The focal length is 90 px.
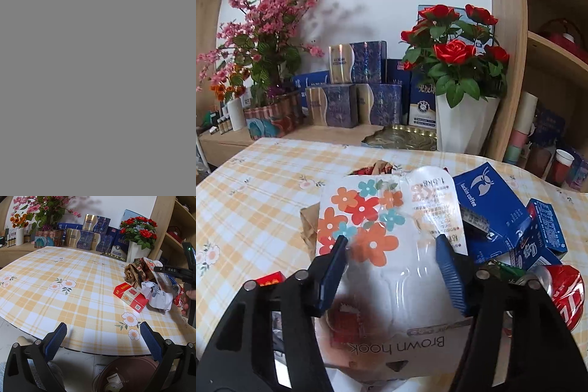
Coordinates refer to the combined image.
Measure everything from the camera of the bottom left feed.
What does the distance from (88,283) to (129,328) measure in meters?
0.157

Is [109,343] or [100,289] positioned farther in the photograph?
[100,289]

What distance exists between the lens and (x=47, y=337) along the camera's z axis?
0.072m

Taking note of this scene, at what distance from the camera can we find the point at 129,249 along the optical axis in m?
0.612

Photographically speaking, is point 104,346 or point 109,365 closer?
point 104,346

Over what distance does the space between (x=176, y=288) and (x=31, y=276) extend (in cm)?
53.4

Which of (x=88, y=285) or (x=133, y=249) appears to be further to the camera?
(x=133, y=249)

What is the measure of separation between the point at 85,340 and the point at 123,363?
26.2 centimetres

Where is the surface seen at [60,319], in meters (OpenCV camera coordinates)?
(-0.065, 0.043, 0.145)

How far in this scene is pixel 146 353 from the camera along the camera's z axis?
125 mm

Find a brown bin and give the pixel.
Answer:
(127, 375)

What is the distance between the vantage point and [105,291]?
0.246 meters

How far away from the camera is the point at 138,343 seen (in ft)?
0.467

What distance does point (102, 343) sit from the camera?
0.131m

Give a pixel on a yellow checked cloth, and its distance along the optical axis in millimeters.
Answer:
[58, 286], 213 millimeters

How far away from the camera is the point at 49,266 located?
28.3cm

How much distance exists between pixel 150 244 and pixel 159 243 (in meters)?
0.077

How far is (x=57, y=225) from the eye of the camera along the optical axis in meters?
0.670

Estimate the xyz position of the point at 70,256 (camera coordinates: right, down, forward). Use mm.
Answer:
(-136, -183, 411)

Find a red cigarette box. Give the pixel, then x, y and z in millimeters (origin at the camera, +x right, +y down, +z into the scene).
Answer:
[130,296], at (78, 6, 215)
